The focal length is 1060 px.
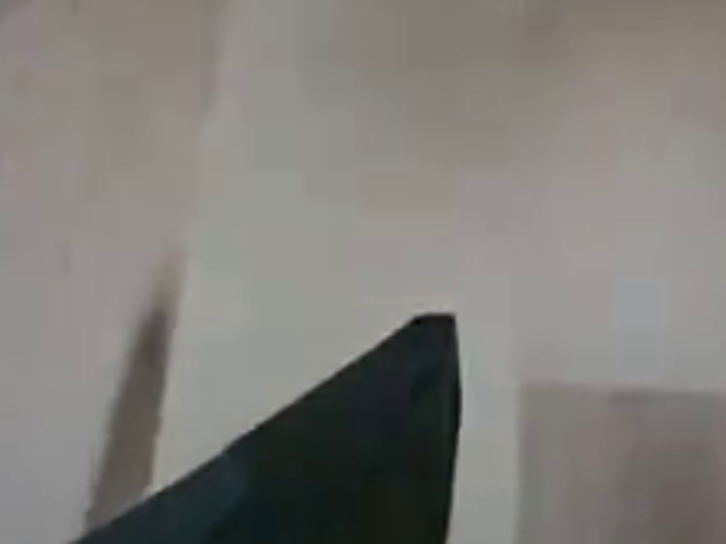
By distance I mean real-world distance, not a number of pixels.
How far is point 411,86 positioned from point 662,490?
0.06m

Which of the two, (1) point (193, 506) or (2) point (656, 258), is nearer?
(1) point (193, 506)

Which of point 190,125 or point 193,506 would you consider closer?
point 193,506

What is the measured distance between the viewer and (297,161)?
14.6 centimetres

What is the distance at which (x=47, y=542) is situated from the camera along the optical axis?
0.428 feet

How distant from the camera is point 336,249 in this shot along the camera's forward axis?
0.465 ft

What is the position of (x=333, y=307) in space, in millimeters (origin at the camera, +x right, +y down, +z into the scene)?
(-3, 4, 139)

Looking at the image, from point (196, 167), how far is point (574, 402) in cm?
5.8

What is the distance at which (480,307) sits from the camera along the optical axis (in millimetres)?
139

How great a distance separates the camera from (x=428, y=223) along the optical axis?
14.3 cm

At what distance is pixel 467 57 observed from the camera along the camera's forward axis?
0.15m

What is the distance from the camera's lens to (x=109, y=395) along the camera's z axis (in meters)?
0.14

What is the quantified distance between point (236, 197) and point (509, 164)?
3.7 cm

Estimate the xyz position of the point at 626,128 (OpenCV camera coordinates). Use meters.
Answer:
(0.038, -0.020, 0.147)

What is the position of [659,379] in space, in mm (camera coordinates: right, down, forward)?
(39, 14, 136)

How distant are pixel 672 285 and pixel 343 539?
8.6 cm

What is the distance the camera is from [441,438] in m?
0.09

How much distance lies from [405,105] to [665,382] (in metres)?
0.05

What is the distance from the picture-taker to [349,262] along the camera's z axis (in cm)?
14.1

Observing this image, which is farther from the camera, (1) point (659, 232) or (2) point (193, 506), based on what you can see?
(1) point (659, 232)

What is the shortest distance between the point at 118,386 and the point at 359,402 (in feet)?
0.20
